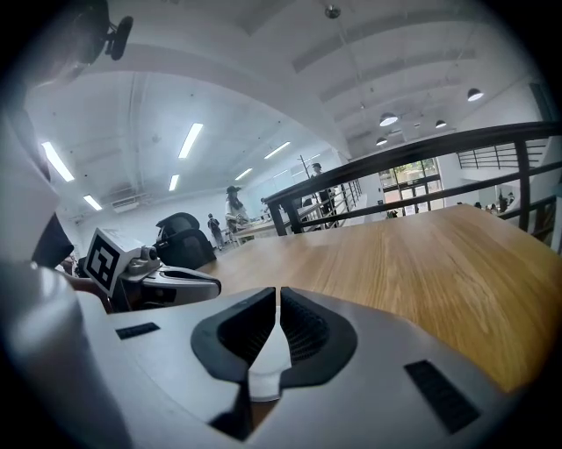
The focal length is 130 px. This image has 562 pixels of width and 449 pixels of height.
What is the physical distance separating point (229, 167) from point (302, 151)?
3.20m

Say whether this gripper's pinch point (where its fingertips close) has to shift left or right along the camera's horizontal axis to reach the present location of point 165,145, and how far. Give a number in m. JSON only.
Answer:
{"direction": "left", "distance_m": 3.035}

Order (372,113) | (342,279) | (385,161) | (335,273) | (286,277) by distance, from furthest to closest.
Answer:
(372,113)
(385,161)
(286,277)
(335,273)
(342,279)

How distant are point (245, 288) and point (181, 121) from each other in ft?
12.73

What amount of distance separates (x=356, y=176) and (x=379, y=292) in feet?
1.82

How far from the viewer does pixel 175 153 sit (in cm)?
309.2

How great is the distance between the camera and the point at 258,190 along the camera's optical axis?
251.74 inches

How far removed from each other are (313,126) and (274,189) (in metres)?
3.89

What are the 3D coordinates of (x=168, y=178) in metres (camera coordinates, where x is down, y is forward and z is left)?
(-1.697, 3.981, 4.150)

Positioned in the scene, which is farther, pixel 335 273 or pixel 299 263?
pixel 299 263

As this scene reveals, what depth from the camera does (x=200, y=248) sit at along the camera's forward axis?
2.343ft

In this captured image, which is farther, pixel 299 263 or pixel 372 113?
pixel 372 113

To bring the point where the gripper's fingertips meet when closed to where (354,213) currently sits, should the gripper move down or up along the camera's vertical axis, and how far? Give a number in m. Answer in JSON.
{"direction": "up", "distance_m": 0.106}

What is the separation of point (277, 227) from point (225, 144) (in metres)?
4.40

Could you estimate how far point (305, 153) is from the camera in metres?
5.16

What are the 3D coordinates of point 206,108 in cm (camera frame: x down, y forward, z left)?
(-267.8, 227.3, 167.9)

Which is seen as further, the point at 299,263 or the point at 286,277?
the point at 299,263

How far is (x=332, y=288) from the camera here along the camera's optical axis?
0.24 m

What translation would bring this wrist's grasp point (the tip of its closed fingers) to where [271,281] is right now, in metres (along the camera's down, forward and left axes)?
(0.103, 0.239, 0.014)

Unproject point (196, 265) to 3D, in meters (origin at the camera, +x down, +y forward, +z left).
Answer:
(0.253, 0.716, 0.506)

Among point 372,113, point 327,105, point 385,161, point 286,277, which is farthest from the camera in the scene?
point 372,113

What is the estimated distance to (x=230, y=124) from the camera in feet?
10.48

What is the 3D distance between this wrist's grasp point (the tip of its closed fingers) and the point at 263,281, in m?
0.28

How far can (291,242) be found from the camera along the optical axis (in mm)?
620

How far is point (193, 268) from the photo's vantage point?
0.71 metres

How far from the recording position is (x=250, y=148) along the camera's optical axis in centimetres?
484.8

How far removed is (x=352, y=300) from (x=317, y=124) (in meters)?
3.48
